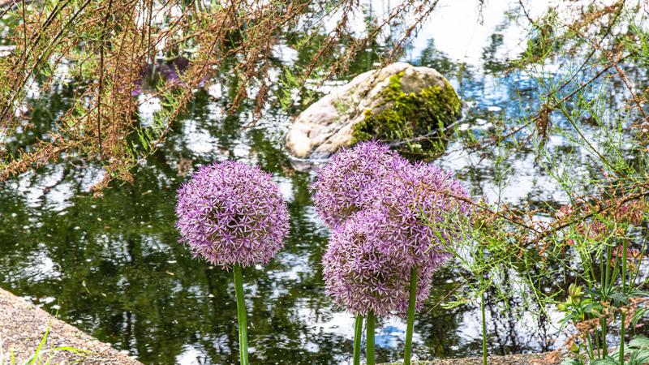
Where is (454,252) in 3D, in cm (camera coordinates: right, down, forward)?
(44, 24, 264)

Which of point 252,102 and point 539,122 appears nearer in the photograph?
point 539,122

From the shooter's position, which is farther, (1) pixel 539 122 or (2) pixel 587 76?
(2) pixel 587 76

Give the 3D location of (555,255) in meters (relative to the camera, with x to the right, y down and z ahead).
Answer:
(0.82, 0.26, 2.76)

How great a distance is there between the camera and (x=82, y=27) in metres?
3.02

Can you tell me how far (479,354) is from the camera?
496 cm

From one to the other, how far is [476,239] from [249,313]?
10.2 ft

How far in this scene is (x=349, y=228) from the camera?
2.83 metres

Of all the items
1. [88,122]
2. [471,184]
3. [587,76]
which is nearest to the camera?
[88,122]

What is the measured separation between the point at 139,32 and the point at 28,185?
4414 millimetres

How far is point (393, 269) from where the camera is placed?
9.23ft

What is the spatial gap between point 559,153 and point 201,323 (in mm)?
3962

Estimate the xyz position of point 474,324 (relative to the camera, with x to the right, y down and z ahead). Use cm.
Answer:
(103, 97, 532)

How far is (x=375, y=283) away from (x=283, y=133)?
5.77m

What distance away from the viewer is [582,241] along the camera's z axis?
280cm

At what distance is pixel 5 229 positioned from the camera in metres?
6.65

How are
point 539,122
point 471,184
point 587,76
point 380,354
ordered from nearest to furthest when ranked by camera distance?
1. point 539,122
2. point 380,354
3. point 471,184
4. point 587,76

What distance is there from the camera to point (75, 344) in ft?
14.3

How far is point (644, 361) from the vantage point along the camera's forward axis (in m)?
2.91

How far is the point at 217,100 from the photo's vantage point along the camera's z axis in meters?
9.33

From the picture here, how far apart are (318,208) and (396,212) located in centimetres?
62

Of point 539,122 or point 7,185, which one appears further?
point 7,185

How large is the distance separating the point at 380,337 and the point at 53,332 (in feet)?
6.81
